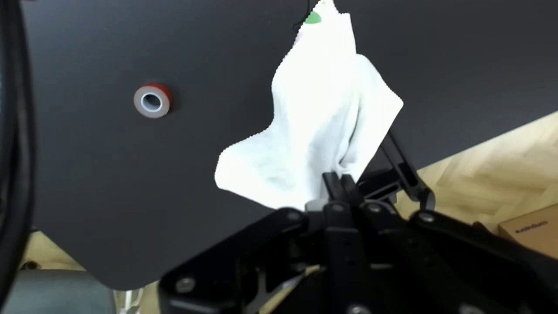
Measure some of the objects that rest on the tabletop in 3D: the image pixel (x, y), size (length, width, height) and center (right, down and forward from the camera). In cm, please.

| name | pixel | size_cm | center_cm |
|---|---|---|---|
| red tape roll | [151, 100] | [5.4, 4.9, 2.6] | [-19.5, -9.1, 50.3] |

